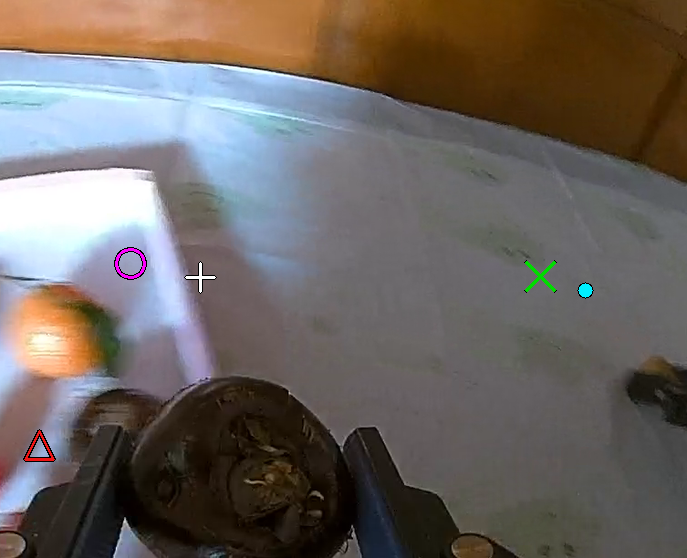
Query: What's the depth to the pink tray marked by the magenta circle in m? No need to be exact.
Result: Somewhere near 0.28 meters.
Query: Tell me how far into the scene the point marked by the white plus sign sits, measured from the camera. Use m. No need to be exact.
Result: It's about 0.29 meters away.
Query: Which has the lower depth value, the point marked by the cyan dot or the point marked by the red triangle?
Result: the point marked by the red triangle
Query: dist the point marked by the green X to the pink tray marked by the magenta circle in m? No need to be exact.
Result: The distance is about 0.27 meters.
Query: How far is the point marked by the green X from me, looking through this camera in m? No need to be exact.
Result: 0.38 meters or so.
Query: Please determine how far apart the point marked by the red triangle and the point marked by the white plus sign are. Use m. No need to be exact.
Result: Just about 0.12 meters.
